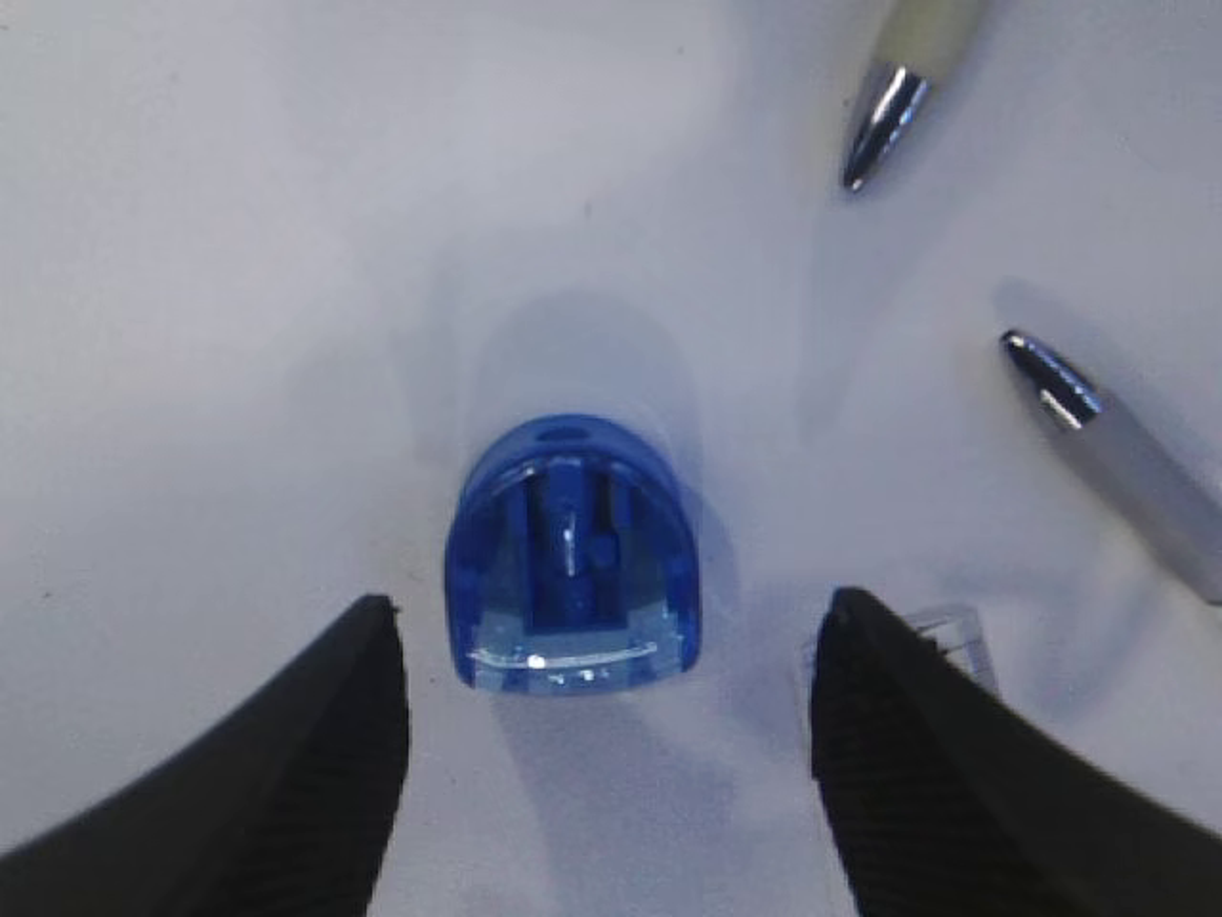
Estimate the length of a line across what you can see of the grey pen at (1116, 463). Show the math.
Physical span ≈ 1.1 cm
Opposite edges: (1095, 485), (1149, 431)
Span in the image = sqrt((1149 - 1095)^2 + (485 - 431)^2) = 76 px
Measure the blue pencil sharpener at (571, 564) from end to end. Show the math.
Physical span ≈ 4.1 cm
Opposite edges: (564, 415), (577, 692)
Span in the image = sqrt((577 - 564)^2 + (692 - 415)^2) = 277 px
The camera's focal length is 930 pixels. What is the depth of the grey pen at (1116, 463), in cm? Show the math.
Depth = focal length * physical span / span in the image = 930 * 1.1 / 76 = 13.5 cm
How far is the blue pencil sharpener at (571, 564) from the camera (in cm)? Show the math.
Depth = focal length * physical span / span in the image = 930 * 4.1 / 277 = 13.8 cm
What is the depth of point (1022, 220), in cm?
13.9
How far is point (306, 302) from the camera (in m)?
0.14
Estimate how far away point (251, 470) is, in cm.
14.3
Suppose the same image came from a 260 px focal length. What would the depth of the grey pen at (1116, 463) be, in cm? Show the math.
Depth = focal length * physical span / span in the image = 260 * 1.1 / 76 = 3.8 cm
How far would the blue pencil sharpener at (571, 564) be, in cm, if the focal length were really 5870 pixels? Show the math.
Depth = focal length * physical span / span in the image = 5870 * 4.1 / 277 = 86.9 cm
